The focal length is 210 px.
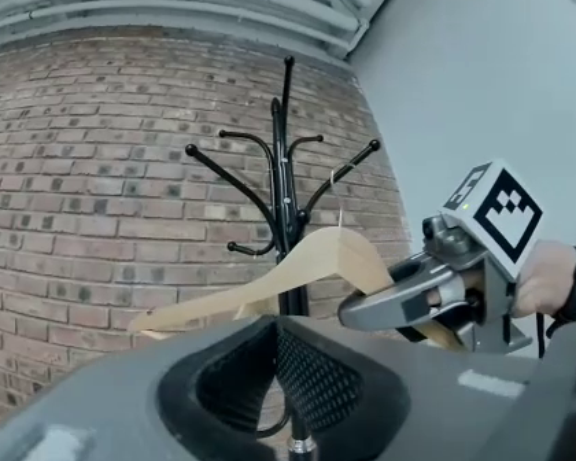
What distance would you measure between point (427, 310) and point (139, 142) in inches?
28.66

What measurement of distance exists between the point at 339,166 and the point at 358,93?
0.620 metres

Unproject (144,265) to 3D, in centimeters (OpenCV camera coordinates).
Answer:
(-34.5, 9.0, 43.3)

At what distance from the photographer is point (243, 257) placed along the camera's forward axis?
21.18 inches

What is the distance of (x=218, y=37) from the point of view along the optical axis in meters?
0.747

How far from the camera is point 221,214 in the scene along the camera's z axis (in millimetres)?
544

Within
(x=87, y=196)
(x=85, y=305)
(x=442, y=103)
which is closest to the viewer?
(x=85, y=305)

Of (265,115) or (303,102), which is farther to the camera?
(303,102)

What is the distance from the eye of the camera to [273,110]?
17.48 inches

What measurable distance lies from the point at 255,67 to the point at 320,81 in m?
0.344

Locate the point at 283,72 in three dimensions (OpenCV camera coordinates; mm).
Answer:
(-10, -748, 826)

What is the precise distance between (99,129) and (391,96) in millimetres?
1252

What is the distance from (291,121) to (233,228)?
19.31 inches

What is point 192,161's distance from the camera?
0.547 m

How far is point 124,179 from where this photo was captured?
454 millimetres

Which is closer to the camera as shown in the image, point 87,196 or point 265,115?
point 87,196

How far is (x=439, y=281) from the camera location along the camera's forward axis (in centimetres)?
14.5

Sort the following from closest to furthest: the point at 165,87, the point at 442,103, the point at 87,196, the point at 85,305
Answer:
1. the point at 85,305
2. the point at 87,196
3. the point at 165,87
4. the point at 442,103

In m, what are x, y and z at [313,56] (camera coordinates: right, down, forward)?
(0.167, -1.006, 0.980)

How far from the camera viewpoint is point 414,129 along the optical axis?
795 mm

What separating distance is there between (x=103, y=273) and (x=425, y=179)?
3.712ft

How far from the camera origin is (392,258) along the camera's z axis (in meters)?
0.753

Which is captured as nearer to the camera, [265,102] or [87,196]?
[87,196]
